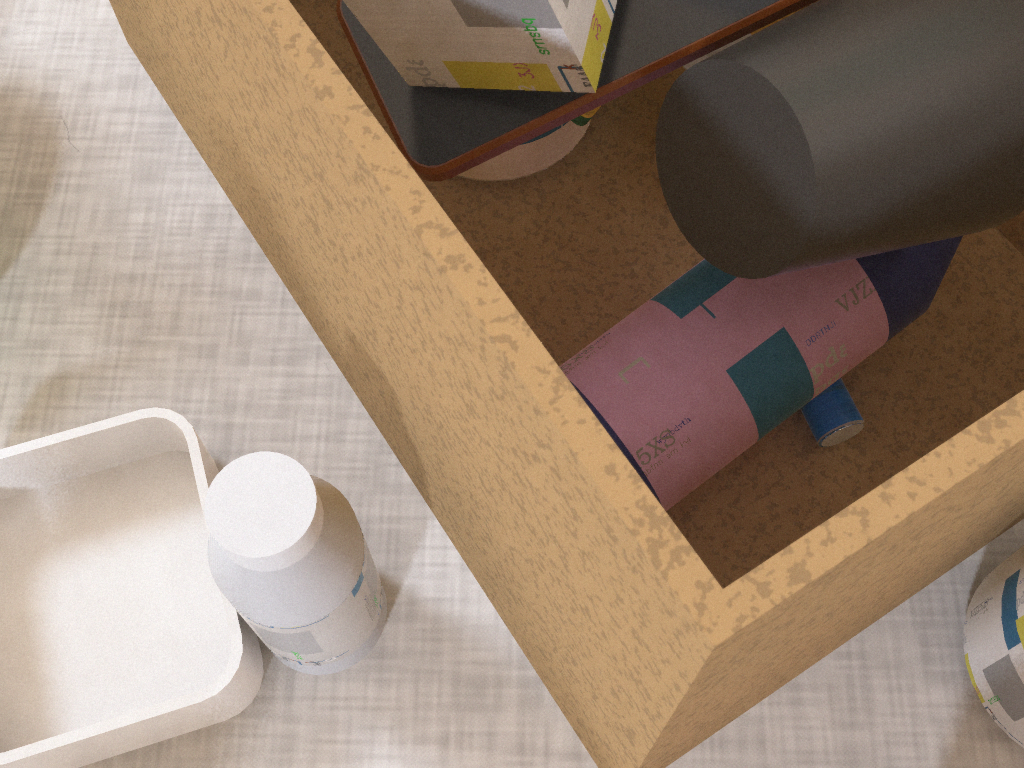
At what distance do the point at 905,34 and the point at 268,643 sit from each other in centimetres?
26.1

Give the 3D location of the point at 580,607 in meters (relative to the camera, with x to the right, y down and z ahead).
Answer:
(0.016, 0.052, 0.283)

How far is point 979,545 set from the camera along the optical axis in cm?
41.1

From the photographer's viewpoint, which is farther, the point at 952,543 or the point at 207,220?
the point at 207,220

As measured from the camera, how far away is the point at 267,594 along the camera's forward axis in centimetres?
33.8

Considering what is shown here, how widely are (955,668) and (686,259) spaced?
0.18 metres

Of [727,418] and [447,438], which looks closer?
[447,438]

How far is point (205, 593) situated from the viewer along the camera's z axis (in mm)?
425

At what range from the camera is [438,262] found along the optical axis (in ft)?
0.76

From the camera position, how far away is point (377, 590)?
0.40m

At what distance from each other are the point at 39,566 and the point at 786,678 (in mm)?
262

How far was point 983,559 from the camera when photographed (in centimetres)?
43.1

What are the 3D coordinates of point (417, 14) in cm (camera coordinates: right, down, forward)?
(-2.4, -9.5, 30.9)

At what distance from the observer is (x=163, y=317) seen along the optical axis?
0.48 meters

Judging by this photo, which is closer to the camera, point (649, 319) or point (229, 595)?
point (229, 595)

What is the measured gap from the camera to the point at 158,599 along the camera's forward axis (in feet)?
1.39

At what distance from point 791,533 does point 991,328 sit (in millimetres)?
119
